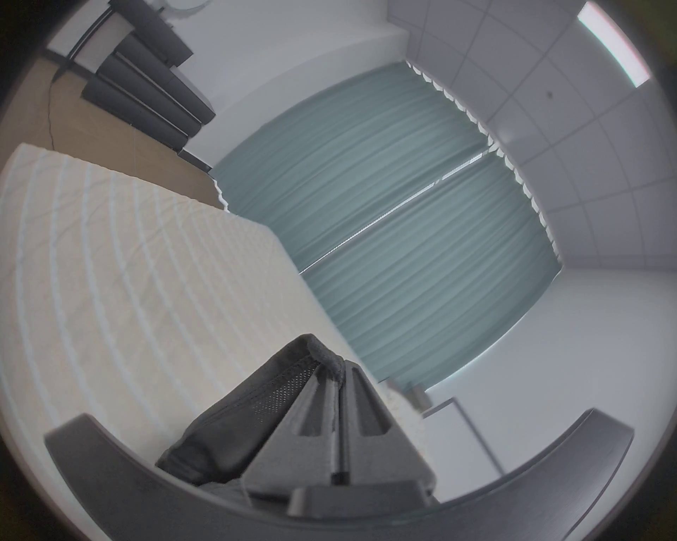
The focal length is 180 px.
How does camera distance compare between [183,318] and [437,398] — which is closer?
[183,318]

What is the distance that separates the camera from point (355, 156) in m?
1.581

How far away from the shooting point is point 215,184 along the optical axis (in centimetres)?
181.5

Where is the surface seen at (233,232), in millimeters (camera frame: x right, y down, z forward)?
(-480, -177, 767)

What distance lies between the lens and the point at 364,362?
5.352 feet

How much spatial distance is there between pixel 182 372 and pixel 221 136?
2.215 meters

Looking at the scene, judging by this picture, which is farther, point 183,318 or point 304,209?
point 304,209

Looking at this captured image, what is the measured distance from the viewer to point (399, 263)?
1.566m

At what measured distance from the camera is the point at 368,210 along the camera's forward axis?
5.195 ft

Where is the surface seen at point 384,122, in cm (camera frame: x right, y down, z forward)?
(48.0, -152.9, 153.5)

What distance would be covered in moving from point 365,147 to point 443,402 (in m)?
2.481

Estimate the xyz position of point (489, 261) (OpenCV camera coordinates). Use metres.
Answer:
(1.476, -0.084, 1.461)

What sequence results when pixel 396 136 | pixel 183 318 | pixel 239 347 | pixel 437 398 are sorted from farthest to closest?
pixel 396 136, pixel 437 398, pixel 239 347, pixel 183 318

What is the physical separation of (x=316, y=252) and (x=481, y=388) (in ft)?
6.229

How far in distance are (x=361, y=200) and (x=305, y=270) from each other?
0.818 metres

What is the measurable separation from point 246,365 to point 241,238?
60.2cm

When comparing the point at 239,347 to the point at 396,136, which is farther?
the point at 396,136

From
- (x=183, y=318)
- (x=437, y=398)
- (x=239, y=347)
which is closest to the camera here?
(x=183, y=318)

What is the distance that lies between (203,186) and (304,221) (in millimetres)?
1228

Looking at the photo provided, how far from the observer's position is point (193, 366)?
281 mm

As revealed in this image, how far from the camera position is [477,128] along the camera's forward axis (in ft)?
4.660

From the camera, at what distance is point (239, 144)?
169.4 cm

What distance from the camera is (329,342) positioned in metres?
1.018
